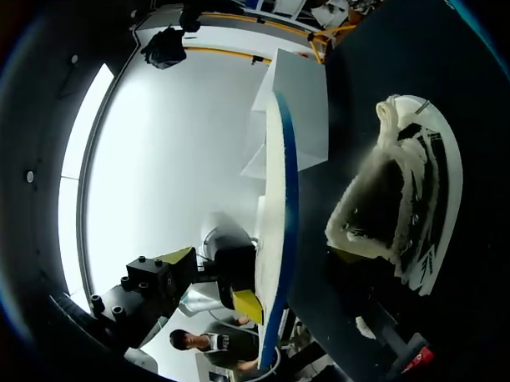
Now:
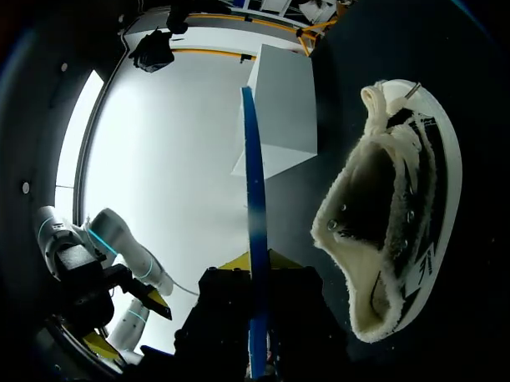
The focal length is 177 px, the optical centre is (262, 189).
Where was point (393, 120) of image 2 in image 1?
[403, 133]
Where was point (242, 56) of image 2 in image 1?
[254, 57]
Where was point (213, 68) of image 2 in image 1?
[224, 68]
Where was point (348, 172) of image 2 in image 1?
[361, 178]
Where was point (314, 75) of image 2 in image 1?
[327, 82]
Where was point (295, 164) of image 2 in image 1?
[305, 168]
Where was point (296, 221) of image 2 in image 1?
[304, 223]
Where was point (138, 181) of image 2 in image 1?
[145, 176]
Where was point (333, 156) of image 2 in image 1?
[343, 162]
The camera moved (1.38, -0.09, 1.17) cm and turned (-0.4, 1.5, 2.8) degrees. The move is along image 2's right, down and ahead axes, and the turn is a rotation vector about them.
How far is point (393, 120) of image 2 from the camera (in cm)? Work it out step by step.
Same point in image 1: (403, 133)
Lens distortion: too large to triangulate
Estimated depth ~ 10.7 cm
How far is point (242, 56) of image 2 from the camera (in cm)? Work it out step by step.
Same point in image 1: (254, 57)
Lens distortion: too large to triangulate
Estimated depth ~ 106.0 cm
